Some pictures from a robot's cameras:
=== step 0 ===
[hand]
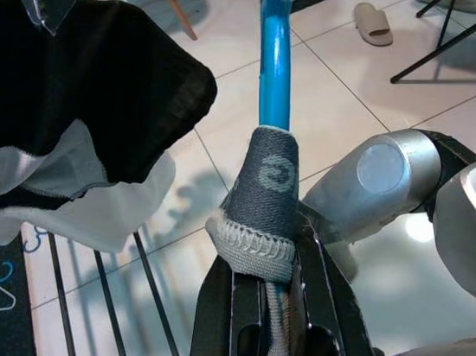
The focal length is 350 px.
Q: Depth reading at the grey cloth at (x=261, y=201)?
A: 81 mm or so.
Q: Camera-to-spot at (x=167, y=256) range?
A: I'd estimate 994 mm.
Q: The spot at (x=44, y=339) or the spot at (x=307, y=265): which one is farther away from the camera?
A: That would be the spot at (x=44, y=339).
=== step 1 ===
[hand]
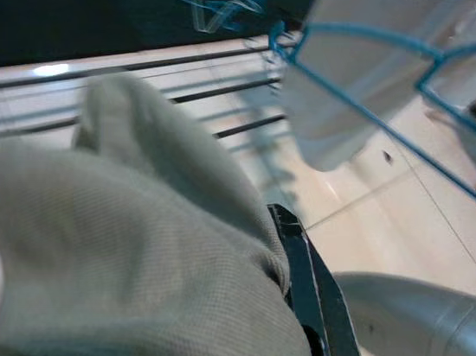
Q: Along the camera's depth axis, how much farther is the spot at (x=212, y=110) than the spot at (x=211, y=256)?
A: I'd say 888 mm.
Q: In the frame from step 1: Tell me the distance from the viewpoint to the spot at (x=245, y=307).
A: The spot at (x=245, y=307) sits about 62 mm away.
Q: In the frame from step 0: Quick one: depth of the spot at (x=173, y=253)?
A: I'd estimate 996 mm.
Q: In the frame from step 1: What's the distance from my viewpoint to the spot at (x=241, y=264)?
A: Looks like 69 mm.
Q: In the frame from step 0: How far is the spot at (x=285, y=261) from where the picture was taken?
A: Around 78 mm.
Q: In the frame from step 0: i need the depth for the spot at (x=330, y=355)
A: The spot at (x=330, y=355) sits about 64 mm away.
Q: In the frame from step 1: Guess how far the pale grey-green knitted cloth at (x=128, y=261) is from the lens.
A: 67 mm, roughly.
